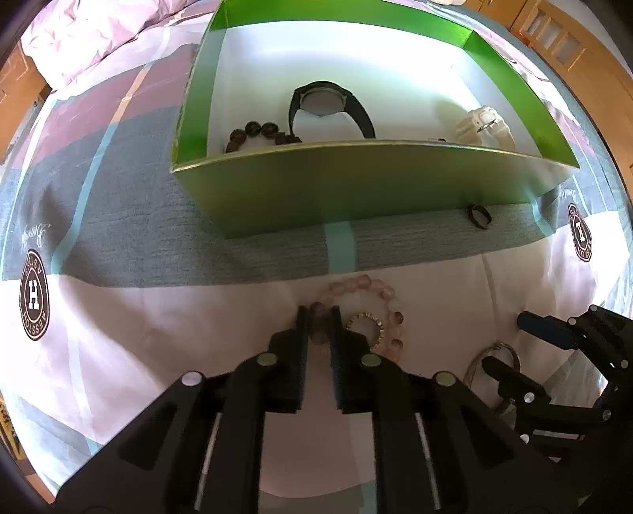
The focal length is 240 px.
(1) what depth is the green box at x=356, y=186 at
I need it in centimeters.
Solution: 9.8
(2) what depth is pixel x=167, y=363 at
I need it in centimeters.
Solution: 10.9
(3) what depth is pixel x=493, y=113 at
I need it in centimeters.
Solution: 13.2
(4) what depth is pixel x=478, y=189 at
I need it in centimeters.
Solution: 12.0
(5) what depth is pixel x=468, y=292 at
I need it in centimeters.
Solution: 13.7
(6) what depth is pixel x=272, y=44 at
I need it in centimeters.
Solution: 17.1
